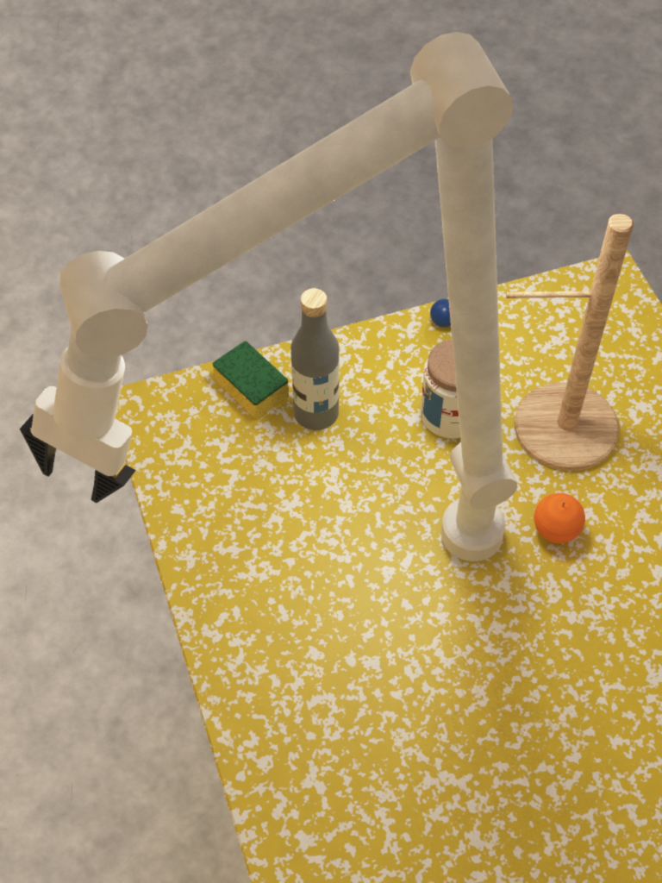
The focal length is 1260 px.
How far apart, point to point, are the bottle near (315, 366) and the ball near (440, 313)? 26 cm
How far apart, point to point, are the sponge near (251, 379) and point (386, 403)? 18 cm
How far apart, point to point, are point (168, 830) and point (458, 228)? 135 cm
